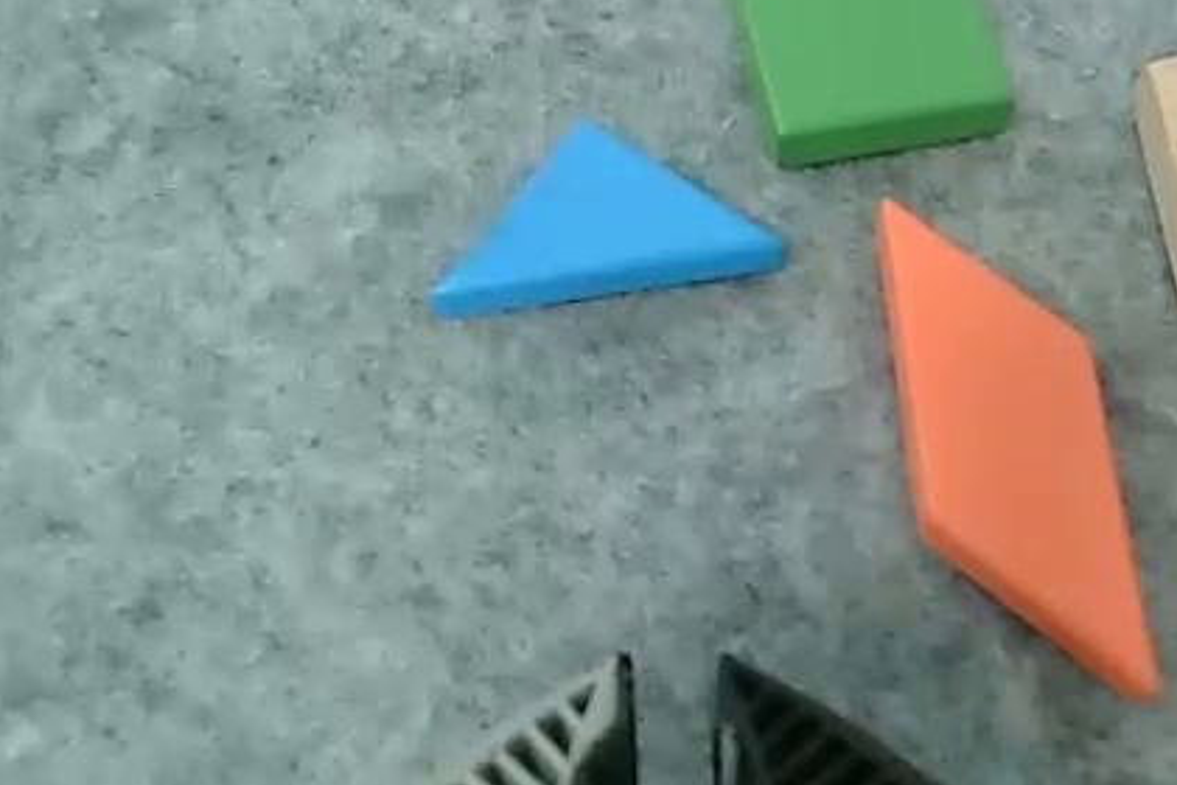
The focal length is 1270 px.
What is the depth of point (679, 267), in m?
0.164
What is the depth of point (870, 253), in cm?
16.9
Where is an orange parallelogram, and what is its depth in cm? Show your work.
Position in the image: (1013, 447)
Opposite edges: (909, 472), (1109, 431)
Apparent size = sqrt((1109 - 909)^2 + (472 - 431)^2) = 204 px
Physical size: about 2.5 cm
Depth = focal length * physical size / apparent size = 1270 * 2.5 / 204 = 15.6 cm
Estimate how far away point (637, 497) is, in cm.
15.7
